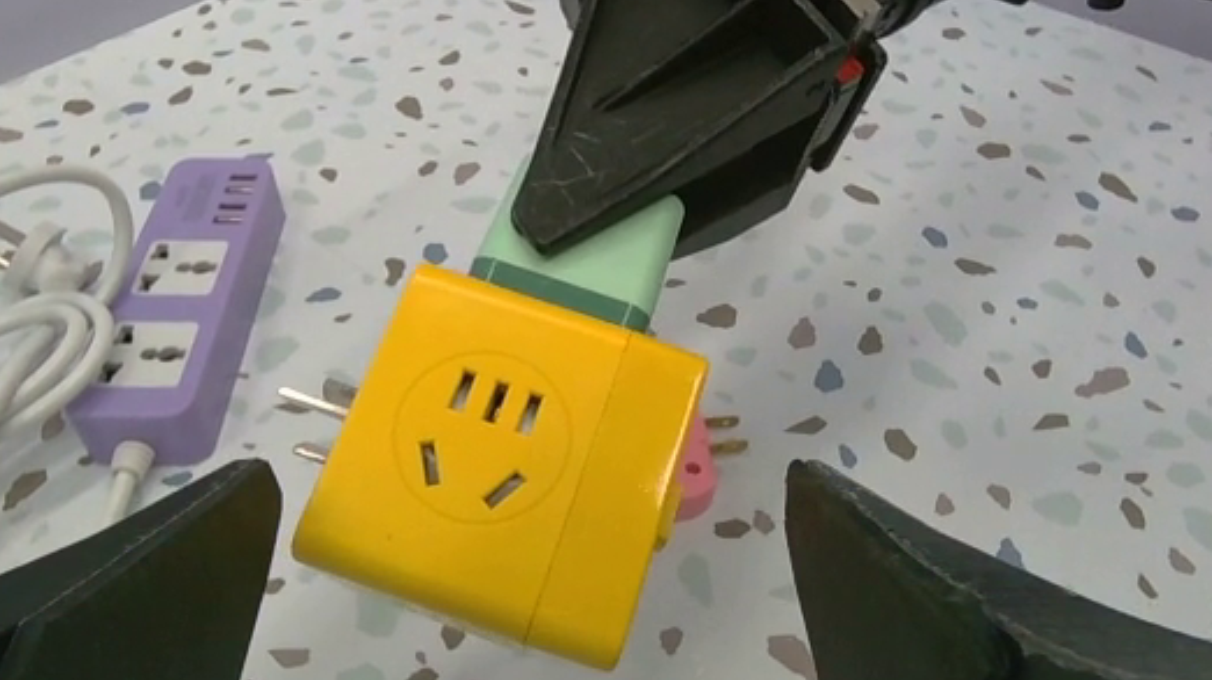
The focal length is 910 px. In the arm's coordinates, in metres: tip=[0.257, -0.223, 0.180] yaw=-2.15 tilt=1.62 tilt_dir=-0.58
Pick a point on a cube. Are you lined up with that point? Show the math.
Cube: at (495, 465)
Going straight down, the gripper lands at: (529, 499)
Error right in the picture: about -0.006 m
Error up in the picture: about 0.006 m
Picture right, in the arm's axes = (cos(yaw), sin(yaw)) = (cos(-2.15), sin(-2.15)) = (-0.547, -0.837)
Picture up, in the arm's axes = (-sin(yaw), cos(yaw)) = (0.837, -0.547)
Move = error right * picture right + error up * picture up = -0.006 * (-0.547, -0.837) + 0.006 * (0.837, -0.547) = (0.008, 0.002) m
Goal = tip + move = (0.257, -0.223) + (0.008, 0.002) = (0.265, -0.221) m
Length of the move = sqrt(0.008^2 + 0.002^2) = 0.008 m
Lined up (within 0.02 m)? 0.008 < 0.02, so yes
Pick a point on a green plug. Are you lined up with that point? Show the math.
Green plug: at (576, 254)
Going straight down, the gripper lands at: (529, 499)
Error right in the picture: about 0.009 m
Error up in the picture: about 0.062 m
Picture right, in the arm's axes = (cos(yaw), sin(yaw)) = (cos(-2.15), sin(-2.15)) = (-0.547, -0.837)
Picture up, in the arm's axes = (-sin(yaw), cos(yaw)) = (0.837, -0.547)
Move = error right * picture right + error up * picture up = 0.009 * (-0.547, -0.837) + 0.062 * (0.837, -0.547) = (0.047, -0.041) m
Goal = tip + move = (0.257, -0.223) + (0.047, -0.041) = (0.304, -0.264) m
Length of the move = sqrt(0.047^2 + (-0.041)^2) = 0.062 m
Lined up (within 0.02 m)? 0.062 >= 0.02, so no
